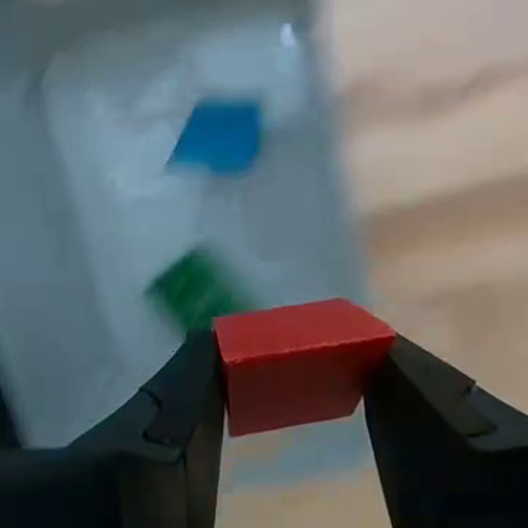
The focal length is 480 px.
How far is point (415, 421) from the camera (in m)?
0.070
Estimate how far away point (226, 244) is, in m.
0.238
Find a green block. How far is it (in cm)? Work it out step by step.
Position in the image: (194, 286)
Edges: (170, 318), (223, 276)
Size in the image = √((223 − 170)² + (318 − 276)²) = 68 px
Actual size ≈ 3.4 cm
Depth = focal length × actual size / size in the image = 480 × 3.4 / 68 = 24.0 cm
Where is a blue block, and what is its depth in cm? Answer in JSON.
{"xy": [220, 135], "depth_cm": 22.2}
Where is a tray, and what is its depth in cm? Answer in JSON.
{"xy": [101, 220], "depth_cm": 24.2}
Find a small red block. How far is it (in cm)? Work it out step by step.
Position in the image: (299, 360)
Edges: (225, 377), (388, 352)
Size in the image = √((388 − 225)² + (377 − 352)²) = 165 px
Actual size ≈ 3.0 cm
Depth = focal length × actual size / size in the image = 480 × 3.0 / 165 = 8.7 cm
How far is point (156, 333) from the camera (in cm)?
25.3
